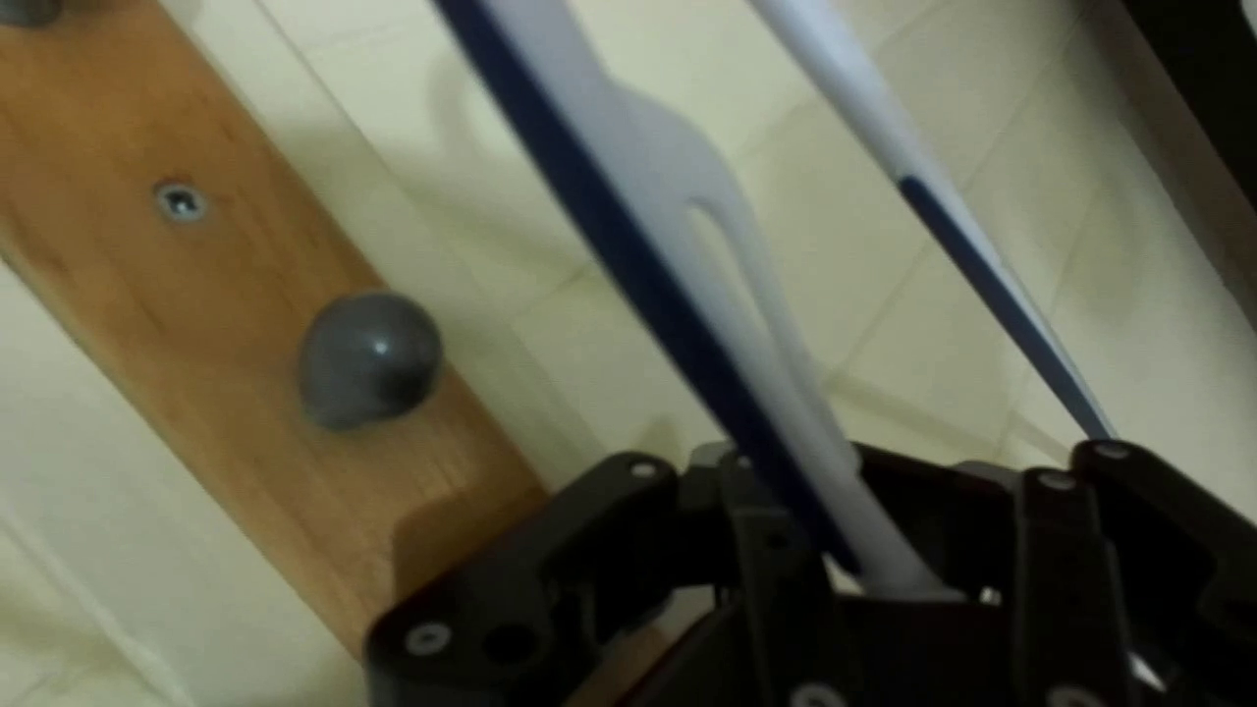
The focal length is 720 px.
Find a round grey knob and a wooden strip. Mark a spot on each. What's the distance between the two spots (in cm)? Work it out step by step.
Round grey knob: pixel (373, 337), depth ≈ 10.2 cm
Wooden strip: pixel (185, 300), depth ≈ 11.8 cm
Difference across the image ≈ 3.7 cm
Depth difference = 11.8 - 10.2 = 1.6 cm
Total distance = sqrt(difference across the image^2 + depth difference^2) = sqrt(3.7^2 + 1.6^2) = 4.0 cm
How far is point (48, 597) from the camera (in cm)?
12.2
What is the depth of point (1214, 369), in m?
0.530
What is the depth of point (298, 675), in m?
0.121
